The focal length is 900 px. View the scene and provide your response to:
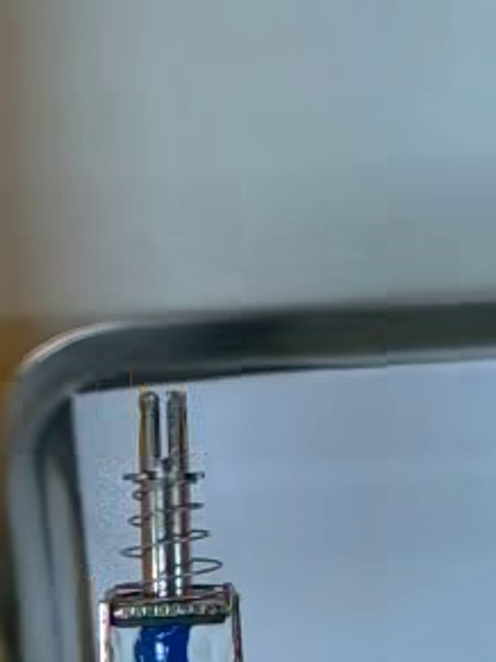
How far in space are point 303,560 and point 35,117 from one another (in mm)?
136

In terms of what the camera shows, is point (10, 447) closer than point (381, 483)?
Yes

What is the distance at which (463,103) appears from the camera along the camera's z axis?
8.94 inches

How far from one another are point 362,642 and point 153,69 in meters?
0.17

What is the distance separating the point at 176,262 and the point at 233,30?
0.188ft

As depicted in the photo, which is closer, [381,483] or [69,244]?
[69,244]

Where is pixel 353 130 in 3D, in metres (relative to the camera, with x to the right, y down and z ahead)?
(0.026, -0.049, 0.225)

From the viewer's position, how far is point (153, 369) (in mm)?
221

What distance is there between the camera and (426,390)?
0.24 meters

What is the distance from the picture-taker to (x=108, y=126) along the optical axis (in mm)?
217

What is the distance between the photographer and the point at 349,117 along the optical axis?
8.83 inches

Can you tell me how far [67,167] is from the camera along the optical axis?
21.7 centimetres

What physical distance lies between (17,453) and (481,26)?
0.506 feet

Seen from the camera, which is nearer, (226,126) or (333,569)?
(226,126)

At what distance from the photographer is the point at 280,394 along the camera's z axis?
0.23 m

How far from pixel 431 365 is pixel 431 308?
1.5cm

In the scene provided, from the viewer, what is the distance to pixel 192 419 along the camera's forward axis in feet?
0.76

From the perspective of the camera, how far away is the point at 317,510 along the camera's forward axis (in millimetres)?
242

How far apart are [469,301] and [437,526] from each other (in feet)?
0.20

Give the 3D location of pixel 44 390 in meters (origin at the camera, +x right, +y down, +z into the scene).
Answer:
(-0.050, 0.015, 0.218)

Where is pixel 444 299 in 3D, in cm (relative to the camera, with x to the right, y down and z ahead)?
(5.1, -0.8, 23.7)
